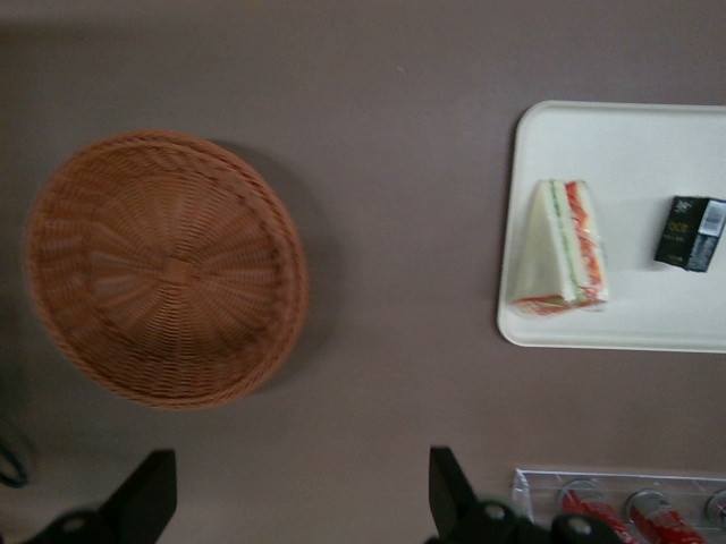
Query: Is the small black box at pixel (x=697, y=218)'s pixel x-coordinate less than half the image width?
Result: no
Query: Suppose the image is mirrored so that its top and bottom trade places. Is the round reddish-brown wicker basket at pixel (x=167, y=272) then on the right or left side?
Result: left
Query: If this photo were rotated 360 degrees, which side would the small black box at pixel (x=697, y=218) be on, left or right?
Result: right
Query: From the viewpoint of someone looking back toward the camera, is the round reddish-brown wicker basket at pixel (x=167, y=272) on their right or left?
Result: right
